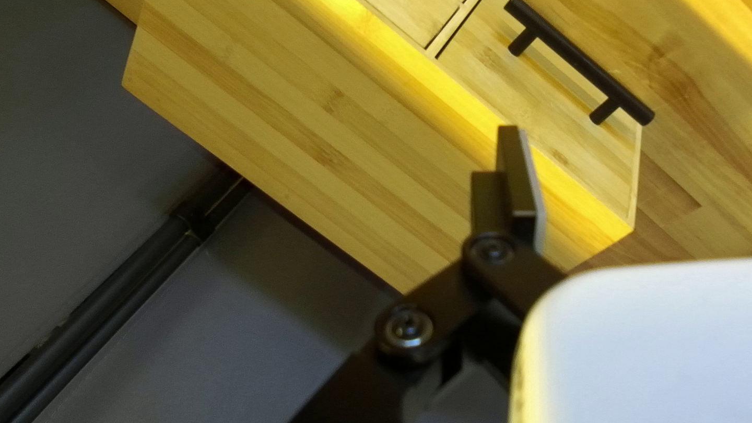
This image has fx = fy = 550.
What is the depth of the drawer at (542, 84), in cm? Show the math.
Real size ≈ 15.6 cm
Edges: (465, 20), (638, 164)
Size in the image = √((638 − 465)² + (164 − 20)²) = 225 px
Depth = focal length × real size ÷ size in the image = 550 × 15.6 ÷ 225 = 38.1 cm
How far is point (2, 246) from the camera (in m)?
0.484
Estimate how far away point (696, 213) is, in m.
0.509
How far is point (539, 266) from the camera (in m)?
0.097
